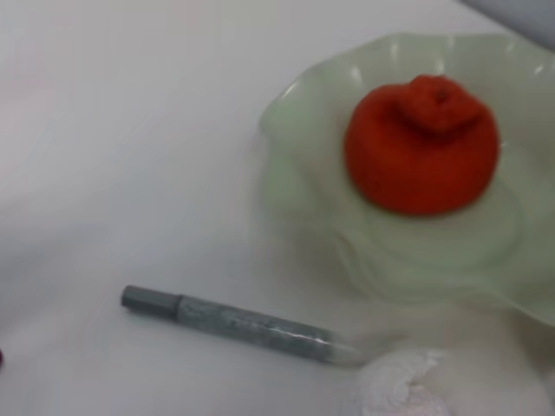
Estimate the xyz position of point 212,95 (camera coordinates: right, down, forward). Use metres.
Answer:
(-0.055, -0.089, 0.412)

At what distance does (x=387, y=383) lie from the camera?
248 millimetres

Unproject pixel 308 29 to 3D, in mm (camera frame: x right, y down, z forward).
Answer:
(22, -159, 466)

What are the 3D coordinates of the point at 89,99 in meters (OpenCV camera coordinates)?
(-0.153, -0.087, 0.419)

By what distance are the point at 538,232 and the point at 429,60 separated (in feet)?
0.426

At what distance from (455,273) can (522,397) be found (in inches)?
2.75

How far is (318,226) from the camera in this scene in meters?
0.307

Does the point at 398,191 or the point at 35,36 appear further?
the point at 35,36

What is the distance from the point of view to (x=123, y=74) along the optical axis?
44.0 cm

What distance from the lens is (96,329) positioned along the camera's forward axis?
0.277 meters

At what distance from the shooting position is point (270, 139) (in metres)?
0.297

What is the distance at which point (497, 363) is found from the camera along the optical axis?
0.826 ft

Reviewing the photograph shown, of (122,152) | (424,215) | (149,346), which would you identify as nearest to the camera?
(149,346)

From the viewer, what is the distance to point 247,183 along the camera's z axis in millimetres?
344

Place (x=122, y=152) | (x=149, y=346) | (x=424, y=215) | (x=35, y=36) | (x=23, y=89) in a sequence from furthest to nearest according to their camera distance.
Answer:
(x=35, y=36) → (x=23, y=89) → (x=122, y=152) → (x=424, y=215) → (x=149, y=346)

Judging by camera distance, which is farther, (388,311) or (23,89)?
(23,89)

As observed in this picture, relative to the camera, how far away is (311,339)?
25.3 cm

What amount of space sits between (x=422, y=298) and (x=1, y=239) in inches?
9.90

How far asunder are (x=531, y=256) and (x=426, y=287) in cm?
6.3

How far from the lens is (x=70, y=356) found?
267mm

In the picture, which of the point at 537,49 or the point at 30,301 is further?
the point at 537,49

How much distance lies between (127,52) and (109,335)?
0.281 meters

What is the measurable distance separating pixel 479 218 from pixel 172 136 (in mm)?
217
